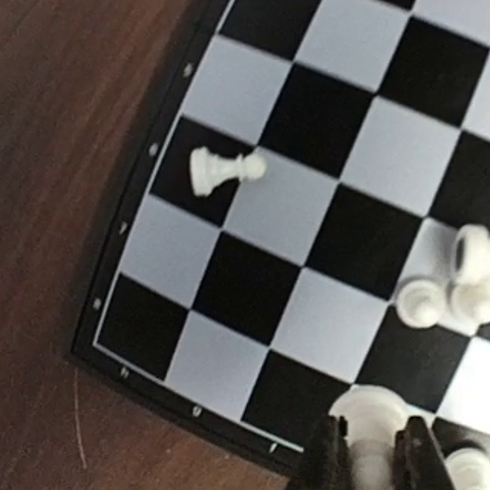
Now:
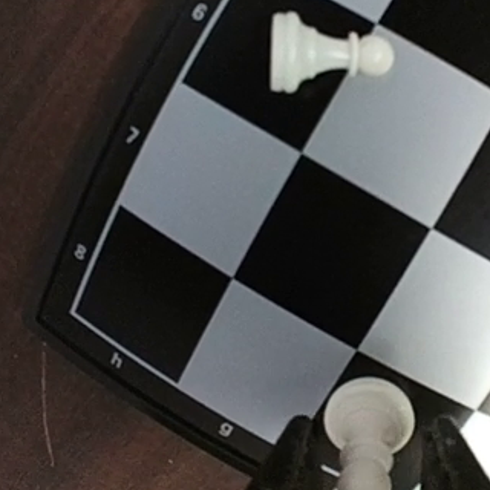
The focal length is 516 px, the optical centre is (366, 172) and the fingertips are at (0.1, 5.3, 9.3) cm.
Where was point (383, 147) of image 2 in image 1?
[268, 221]
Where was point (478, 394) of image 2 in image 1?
[352, 373]
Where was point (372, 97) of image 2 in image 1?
[259, 191]
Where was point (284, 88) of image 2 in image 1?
[202, 193]
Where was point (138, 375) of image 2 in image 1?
[140, 382]
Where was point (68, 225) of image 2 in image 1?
[88, 288]
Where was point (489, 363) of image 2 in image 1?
[356, 351]
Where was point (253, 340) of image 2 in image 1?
[206, 347]
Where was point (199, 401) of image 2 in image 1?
[178, 393]
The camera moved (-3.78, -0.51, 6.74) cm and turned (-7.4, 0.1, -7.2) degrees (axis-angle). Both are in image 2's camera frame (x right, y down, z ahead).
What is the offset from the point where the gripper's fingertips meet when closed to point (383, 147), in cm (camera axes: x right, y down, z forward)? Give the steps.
Match in image 1: (268, 221)
Lens distortion: small
With the camera's turn undone = (268, 221) rotated by (7.4, -0.1, 7.2) degrees = (266, 142)
Shift in x = 266 - 383 = -117 px
Pixels from centre = 266 - 366 = -100 px
Depth = (focal length * move right - pixels from centre * move ahead) / shift = (516 * (-3.78) - (-100) * 6.74) / (-117) = (-1950.48 - (-674)) / (-117) = -1276.48 / (-117) = 10.9 cm
Right of the camera = (x - centre x) * depth / focal length = (383 - 366) * 10.9 / 516 = 0.4 cm
Down from the camera = (y - centre y) * depth / focal length = (147 - 172) * 10.9 / 516 = -0.5 cm
From the fingertips = (right, down, depth) - fingertips = (0.4, -0.5, 10.9) - (0.1, 5.3, 9.3) = (0.3, -5.8, 1.6) cm
Would closing now pinch that exact spot? no
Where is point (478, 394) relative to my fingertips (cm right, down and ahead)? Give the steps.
Match in image 1: (352, 373)
Lens distortion: too large to triangulate
Estimated depth ~ 10.9 cm
Right of the camera ~ 2.6 cm
Down from the camera ~ 5.1 cm
From the fingertips = (right, down, depth) - fingertips = (2.6, 5.1, 10.9) - (0.1, 5.3, 9.3) = (2.5, -0.2, 1.6) cm
Would closing now pinch that exact spot? no
